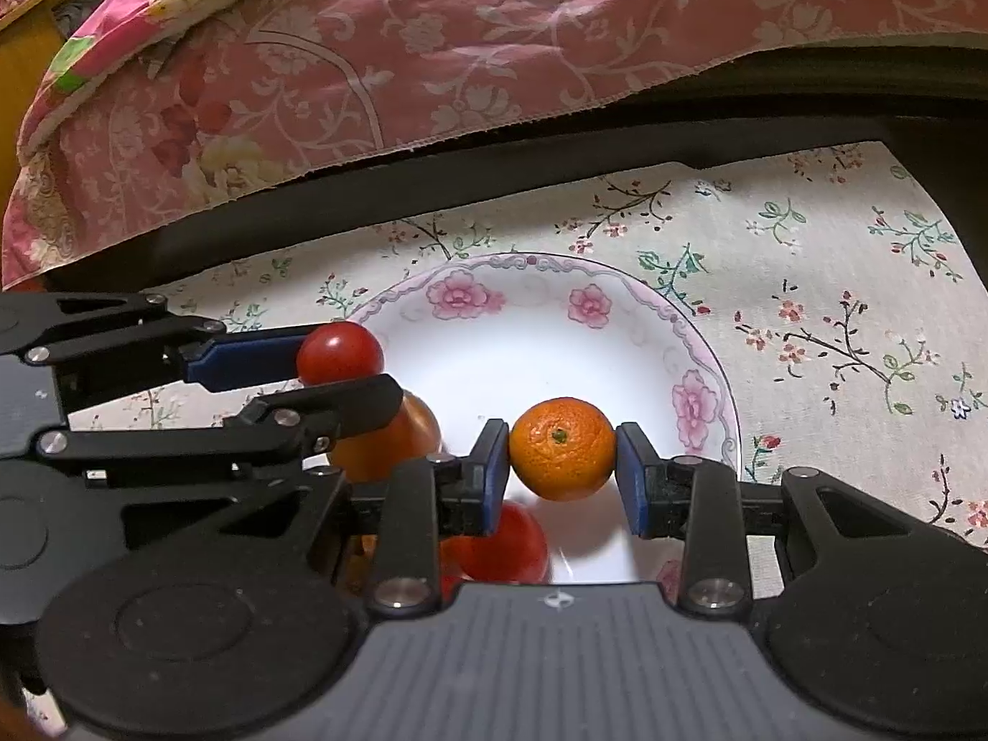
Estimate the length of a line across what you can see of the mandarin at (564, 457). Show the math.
True size: about 2.6 cm
Edges: (553, 399), (573, 500)
Size in pixels = sqrt((573 - 553)^2 + (500 - 399)^2) = 103 px
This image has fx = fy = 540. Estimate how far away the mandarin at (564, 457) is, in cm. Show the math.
Distance from the camera = focal length * true size / size in pixels = 540 * 2.6 / 103 = 13.6 cm
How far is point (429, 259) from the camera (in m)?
0.276
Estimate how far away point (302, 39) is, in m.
0.228
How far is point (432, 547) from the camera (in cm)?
6.5
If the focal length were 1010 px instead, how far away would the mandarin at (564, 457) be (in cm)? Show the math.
Distance from the camera = focal length * true size / size in pixels = 1010 * 2.6 / 103 = 25.5 cm
